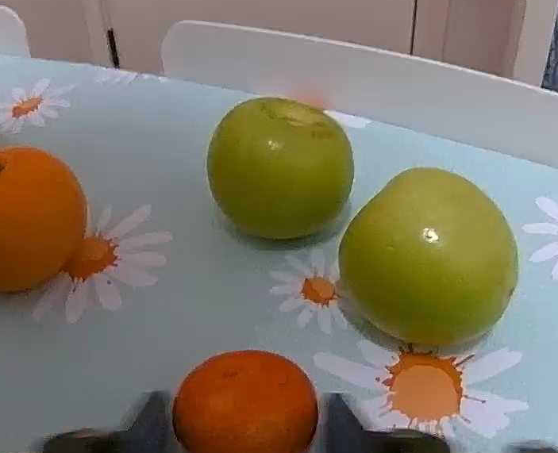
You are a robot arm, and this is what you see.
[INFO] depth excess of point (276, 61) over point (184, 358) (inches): 3.8
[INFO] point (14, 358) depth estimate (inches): 7.3
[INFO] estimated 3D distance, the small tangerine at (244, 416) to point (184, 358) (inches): 2.7
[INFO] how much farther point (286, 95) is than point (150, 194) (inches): 1.7
